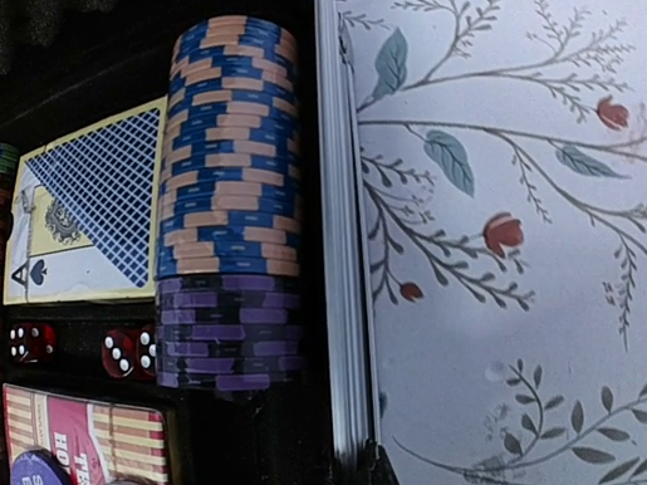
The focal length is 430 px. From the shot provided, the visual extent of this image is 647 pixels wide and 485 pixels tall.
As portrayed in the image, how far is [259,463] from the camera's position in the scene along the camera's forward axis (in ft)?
0.369

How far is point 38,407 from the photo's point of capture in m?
0.125

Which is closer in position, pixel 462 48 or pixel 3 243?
pixel 462 48

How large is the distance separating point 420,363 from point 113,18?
159 mm

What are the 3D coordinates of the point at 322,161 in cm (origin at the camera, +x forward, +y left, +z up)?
(10.6, 0.0, 2.0)

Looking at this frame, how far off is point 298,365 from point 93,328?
8.4cm

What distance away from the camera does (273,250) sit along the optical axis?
0.099m

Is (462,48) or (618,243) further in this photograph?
(462,48)

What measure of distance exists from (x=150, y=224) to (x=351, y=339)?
0.071 m

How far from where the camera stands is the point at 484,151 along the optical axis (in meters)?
0.117

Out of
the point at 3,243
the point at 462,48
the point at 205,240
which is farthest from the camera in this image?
the point at 3,243

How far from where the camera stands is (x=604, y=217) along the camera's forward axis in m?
0.102

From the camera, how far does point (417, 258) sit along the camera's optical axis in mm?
118

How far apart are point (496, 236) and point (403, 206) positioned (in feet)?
0.092

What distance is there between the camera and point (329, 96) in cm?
10.8

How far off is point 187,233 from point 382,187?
0.059m

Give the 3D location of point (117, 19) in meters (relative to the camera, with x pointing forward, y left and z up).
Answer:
(0.133, 0.078, 0.083)

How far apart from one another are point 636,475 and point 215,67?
6.30 inches

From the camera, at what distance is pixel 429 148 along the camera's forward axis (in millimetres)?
123

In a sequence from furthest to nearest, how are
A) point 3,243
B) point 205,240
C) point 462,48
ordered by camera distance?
point 3,243 > point 462,48 > point 205,240

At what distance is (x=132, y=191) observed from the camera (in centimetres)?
12.9

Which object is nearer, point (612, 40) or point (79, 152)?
point (612, 40)

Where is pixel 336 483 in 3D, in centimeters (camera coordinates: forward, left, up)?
(7.5, -0.2, -4.7)
